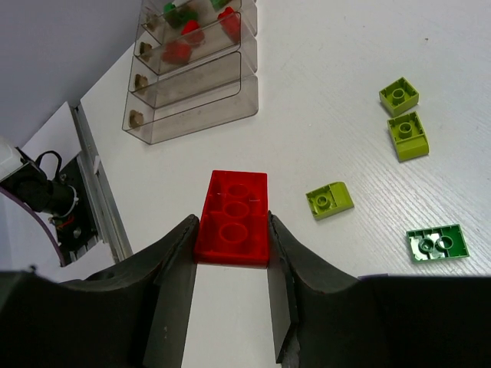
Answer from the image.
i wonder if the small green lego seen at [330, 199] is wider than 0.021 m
yes
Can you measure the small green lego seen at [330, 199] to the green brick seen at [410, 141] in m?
It's about 0.110 m.
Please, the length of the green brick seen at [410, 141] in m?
About 0.051 m.
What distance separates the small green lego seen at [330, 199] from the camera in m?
0.369 m from the camera.
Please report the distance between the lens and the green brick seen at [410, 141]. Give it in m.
It's roughly 0.336 m from the lens.
